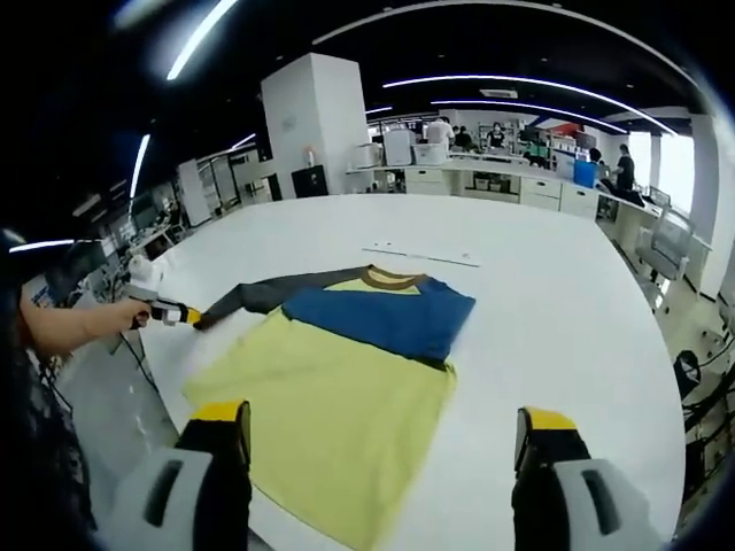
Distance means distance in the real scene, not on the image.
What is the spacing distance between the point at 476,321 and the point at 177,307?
0.531 meters

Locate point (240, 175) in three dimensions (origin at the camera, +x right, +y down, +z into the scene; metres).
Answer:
(-3.441, -2.977, 4.775)

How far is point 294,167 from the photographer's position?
8.593ft

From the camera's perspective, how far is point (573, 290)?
372 mm

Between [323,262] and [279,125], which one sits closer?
[323,262]

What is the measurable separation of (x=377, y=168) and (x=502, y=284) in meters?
2.313

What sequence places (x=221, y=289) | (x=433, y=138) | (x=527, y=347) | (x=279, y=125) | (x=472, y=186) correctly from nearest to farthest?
1. (x=527, y=347)
2. (x=221, y=289)
3. (x=279, y=125)
4. (x=433, y=138)
5. (x=472, y=186)

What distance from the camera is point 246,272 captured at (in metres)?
0.602

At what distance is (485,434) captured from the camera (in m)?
0.209

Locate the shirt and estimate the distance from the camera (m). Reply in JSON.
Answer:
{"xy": [333, 390], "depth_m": 0.281}

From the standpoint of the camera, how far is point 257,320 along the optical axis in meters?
0.418

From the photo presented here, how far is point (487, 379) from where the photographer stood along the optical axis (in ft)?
0.873

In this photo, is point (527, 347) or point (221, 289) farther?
point (221, 289)

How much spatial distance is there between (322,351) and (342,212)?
0.742m

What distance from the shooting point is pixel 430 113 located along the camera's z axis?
189.65 inches

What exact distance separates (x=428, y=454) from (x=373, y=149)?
274.3cm

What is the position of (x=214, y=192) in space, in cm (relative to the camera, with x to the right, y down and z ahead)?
(-402.6, -250.4, 452.8)

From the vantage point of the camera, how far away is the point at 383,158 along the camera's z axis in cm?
238.5
